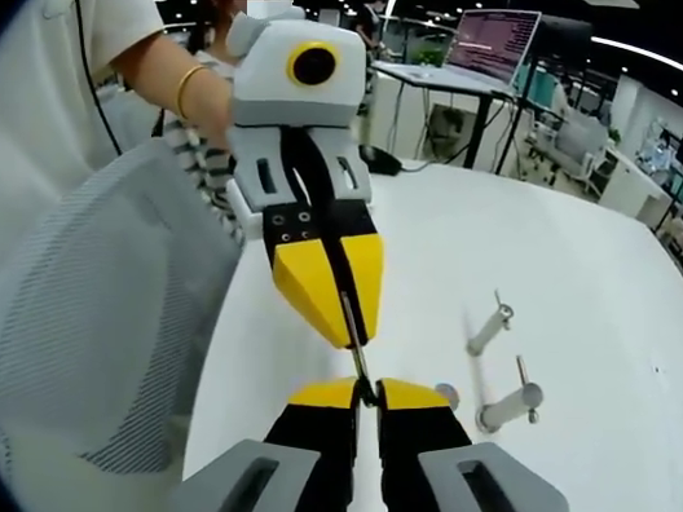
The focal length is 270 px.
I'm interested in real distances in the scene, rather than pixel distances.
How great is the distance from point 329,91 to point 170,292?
202 millimetres

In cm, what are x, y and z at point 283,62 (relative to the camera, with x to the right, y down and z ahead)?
(-3.1, -9.7, 11.1)

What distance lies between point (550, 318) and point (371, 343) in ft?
0.720

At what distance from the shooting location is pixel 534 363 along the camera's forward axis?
20.9 centimetres

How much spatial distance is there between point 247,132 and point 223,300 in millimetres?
191

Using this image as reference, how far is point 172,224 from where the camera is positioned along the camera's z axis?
22.4 centimetres

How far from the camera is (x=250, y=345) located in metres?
0.218

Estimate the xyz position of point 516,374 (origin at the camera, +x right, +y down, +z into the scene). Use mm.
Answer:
(164, 112, 203)

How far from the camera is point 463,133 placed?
2.137m

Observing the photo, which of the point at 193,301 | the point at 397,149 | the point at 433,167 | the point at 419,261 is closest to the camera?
the point at 193,301

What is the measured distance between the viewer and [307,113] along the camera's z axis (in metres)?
0.144

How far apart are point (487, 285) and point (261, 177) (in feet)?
0.876

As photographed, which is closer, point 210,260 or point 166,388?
point 166,388

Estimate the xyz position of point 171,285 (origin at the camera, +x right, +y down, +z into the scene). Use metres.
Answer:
(-0.152, 0.025, 0.209)

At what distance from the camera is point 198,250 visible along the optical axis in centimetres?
25.2

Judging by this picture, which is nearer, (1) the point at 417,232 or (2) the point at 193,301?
(2) the point at 193,301

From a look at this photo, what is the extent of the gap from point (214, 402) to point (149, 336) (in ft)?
0.239

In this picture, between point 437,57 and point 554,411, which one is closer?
point 554,411

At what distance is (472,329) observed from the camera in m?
0.241

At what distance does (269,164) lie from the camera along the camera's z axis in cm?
13.2

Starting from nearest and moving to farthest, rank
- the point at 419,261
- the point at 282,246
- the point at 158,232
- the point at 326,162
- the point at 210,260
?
the point at 282,246, the point at 326,162, the point at 158,232, the point at 210,260, the point at 419,261

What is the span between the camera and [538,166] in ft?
7.416

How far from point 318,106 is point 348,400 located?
149mm
